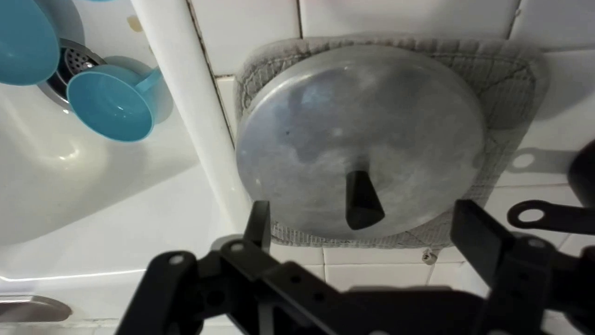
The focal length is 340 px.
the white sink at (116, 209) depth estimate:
464 millimeters
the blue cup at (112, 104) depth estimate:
428 millimeters
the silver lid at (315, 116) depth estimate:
184 millimeters
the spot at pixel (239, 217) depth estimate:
303 millimeters
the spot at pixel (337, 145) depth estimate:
196 millimeters
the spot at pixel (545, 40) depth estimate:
182 millimeters
